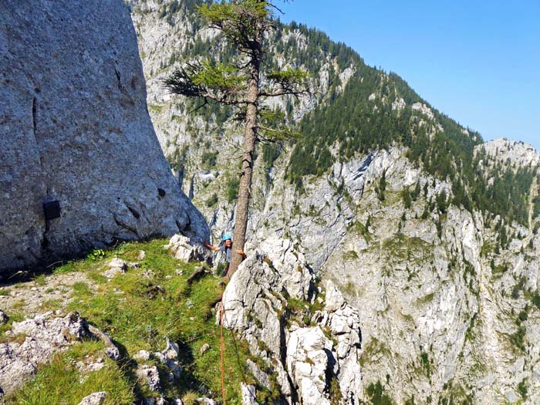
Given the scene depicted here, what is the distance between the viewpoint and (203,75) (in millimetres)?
13336

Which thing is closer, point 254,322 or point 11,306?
point 11,306

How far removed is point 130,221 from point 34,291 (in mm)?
5589

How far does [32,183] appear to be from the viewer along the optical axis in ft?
37.5

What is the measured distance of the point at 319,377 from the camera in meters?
11.6

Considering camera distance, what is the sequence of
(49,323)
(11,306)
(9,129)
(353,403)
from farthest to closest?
(353,403), (9,129), (11,306), (49,323)

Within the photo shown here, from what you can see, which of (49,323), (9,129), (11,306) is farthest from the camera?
(9,129)

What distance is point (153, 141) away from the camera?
17891mm

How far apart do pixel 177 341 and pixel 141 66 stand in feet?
53.8

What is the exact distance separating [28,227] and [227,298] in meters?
7.85

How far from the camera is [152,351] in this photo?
311 inches

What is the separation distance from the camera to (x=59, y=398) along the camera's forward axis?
17.0 feet

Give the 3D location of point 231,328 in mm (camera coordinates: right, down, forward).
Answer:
(-1415, 4660, 11250)

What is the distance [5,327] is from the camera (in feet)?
24.0

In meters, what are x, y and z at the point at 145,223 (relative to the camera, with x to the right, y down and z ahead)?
(-6.51, 1.09, 15.87)

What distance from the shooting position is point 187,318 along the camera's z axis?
422 inches

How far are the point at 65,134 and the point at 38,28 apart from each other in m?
4.22

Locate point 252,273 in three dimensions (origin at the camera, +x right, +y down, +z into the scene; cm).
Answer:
(-74, 302, 1292)

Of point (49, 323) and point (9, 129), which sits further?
point (9, 129)

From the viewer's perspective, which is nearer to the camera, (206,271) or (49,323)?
(49,323)

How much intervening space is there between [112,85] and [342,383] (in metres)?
17.9

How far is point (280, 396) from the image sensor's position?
34.0 ft

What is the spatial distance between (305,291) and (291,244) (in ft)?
10.1
